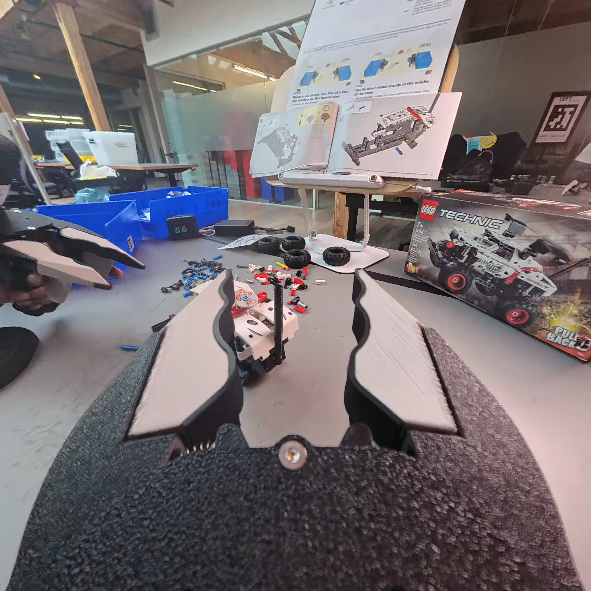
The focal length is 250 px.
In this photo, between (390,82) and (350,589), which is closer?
(350,589)

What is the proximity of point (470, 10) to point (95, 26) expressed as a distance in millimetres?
6047

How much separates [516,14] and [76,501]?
480.1cm

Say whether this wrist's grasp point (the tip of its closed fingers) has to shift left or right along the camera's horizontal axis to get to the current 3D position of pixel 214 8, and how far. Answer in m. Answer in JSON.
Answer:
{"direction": "left", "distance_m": 1.239}

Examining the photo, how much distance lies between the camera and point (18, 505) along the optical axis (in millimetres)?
169

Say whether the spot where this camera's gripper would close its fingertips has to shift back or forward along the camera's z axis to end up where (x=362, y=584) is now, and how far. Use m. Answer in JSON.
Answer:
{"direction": "back", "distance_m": 0.116}

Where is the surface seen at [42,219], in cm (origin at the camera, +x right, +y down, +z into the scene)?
(-30.6, -9.1, 30.0)

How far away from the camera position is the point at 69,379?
0.264 metres

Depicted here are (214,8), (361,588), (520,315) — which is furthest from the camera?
(214,8)

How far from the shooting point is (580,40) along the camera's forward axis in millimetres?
2233

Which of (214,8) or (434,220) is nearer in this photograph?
(434,220)

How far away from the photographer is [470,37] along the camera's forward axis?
105.60 inches

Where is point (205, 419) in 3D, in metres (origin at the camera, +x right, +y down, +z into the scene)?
(-0.023, 0.032, 0.064)

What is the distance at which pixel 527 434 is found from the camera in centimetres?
20.4

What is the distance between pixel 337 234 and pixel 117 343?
8.874 feet

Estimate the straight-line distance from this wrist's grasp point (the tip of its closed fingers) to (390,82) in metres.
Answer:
0.456

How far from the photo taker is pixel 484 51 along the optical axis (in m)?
2.576

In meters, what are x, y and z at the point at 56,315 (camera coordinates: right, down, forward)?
(-0.359, 0.029, 0.372)

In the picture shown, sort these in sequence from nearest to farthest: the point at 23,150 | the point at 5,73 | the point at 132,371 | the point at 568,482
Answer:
the point at 132,371
the point at 568,482
the point at 23,150
the point at 5,73

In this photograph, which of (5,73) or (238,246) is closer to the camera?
(238,246)

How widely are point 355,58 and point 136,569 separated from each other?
0.628 m

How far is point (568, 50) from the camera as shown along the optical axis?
2283 millimetres

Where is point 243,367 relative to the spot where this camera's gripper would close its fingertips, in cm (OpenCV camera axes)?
(-5.3, 8.8, 10.0)

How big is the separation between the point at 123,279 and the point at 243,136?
16.581 ft

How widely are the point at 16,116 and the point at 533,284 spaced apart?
26.122ft

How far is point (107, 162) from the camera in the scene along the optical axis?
12.212 ft

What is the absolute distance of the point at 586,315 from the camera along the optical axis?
25.7 centimetres
